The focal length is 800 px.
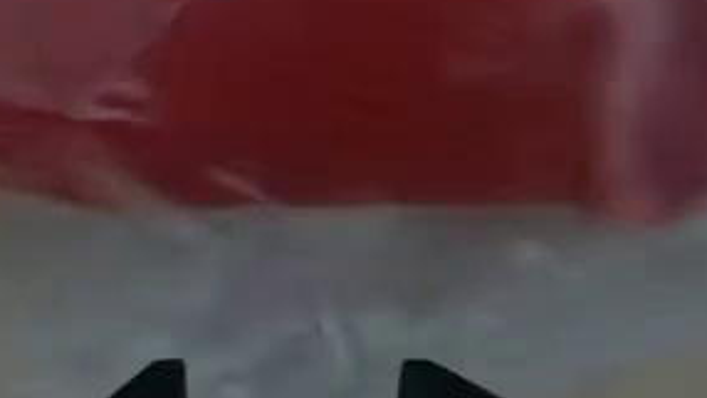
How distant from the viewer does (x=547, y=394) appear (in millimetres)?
153

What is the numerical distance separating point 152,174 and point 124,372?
53 millimetres

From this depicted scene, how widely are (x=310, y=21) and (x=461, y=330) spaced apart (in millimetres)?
70

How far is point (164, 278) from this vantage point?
13.5 cm

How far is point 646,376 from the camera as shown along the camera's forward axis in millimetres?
155

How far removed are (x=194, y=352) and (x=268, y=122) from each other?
5.7 centimetres

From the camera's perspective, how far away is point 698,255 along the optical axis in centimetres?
14.9

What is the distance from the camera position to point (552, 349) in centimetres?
15.0

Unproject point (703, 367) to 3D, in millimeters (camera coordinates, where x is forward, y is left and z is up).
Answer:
(156, -62, -31)

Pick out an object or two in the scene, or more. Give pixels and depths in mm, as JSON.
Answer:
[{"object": "bandage", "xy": [260, 40], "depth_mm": 98}]

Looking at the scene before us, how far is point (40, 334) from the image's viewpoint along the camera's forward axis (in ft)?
0.441

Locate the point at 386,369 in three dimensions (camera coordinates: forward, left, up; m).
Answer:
(0.147, -0.006, -0.031)

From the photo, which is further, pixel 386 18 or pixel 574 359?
pixel 574 359

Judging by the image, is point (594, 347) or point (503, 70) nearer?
point (503, 70)

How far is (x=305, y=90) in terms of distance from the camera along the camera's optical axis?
100 mm

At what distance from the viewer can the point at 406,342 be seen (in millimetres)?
146
